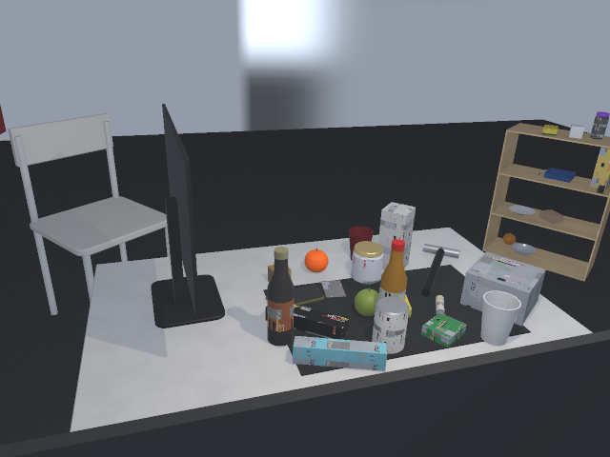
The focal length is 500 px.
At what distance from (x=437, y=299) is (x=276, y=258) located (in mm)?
489

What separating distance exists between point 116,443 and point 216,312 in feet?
2.198

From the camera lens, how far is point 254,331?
1.186 meters

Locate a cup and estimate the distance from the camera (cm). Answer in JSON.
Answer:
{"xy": [498, 318], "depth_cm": 112.2}

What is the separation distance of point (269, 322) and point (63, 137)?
1.455m

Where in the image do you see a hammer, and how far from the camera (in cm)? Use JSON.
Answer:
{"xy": [436, 264], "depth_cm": 146.7}

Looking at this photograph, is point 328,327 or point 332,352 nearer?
point 332,352

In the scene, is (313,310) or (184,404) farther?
(313,310)

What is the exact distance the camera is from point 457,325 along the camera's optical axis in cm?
118.4

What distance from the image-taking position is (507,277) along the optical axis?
1.259m

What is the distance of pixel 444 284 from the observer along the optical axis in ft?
4.633

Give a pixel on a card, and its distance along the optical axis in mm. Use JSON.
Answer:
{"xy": [333, 288], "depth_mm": 1368}

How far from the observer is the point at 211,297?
129.8 cm

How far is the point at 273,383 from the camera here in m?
1.027

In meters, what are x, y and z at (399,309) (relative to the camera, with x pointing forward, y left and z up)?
(1.087, -0.207, -0.178)

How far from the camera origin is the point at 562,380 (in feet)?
2.512

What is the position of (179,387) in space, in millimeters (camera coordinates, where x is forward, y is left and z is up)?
(1006, 253, -323)

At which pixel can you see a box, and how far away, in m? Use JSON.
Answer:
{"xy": [318, 322], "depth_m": 1.159}

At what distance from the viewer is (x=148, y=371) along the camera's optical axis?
1047 mm

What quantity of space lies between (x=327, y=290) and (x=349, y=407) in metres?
0.709

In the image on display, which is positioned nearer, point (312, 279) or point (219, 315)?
point (219, 315)
